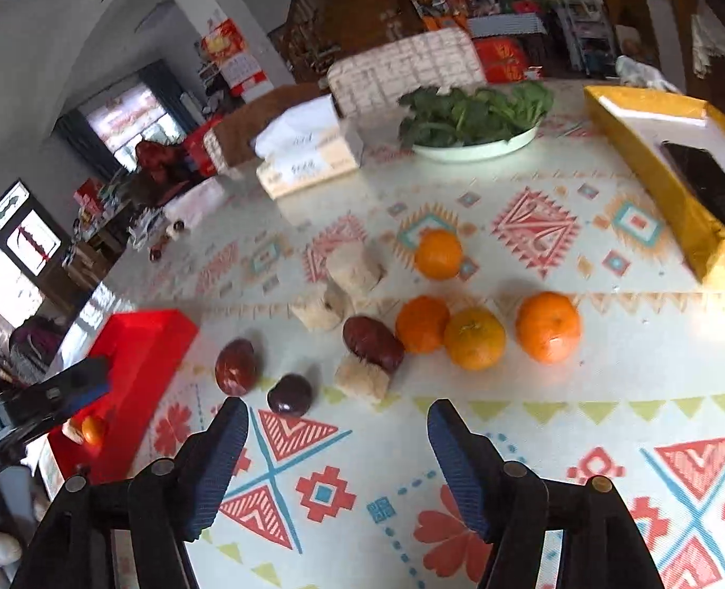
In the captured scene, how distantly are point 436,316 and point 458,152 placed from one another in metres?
0.221

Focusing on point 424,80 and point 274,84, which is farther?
point 274,84

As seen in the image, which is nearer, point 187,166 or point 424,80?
point 424,80

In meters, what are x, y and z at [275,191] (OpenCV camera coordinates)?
(-0.124, -0.151, 0.444)

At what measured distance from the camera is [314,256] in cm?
31.3

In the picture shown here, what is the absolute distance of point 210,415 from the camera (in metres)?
0.225

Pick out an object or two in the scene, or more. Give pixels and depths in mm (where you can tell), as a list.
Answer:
- yellow box (679, 175)
- tissue box (310, 157): 401 mm
- dark round fruit (290, 394): 184 mm

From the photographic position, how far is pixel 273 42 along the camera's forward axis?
2.139m

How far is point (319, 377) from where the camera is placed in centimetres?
21.2

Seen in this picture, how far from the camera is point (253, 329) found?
0.276 metres

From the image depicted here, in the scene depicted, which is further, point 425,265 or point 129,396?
point 129,396

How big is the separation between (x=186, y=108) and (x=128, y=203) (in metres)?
4.063

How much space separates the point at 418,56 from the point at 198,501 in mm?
939

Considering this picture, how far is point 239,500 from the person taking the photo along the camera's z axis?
0.166m

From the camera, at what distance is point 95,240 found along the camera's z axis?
3.380m

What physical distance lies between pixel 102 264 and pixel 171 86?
14.882 ft

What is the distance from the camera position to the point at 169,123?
5.159 metres

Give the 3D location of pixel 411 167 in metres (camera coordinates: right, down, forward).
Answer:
(0.059, -0.151, 0.362)
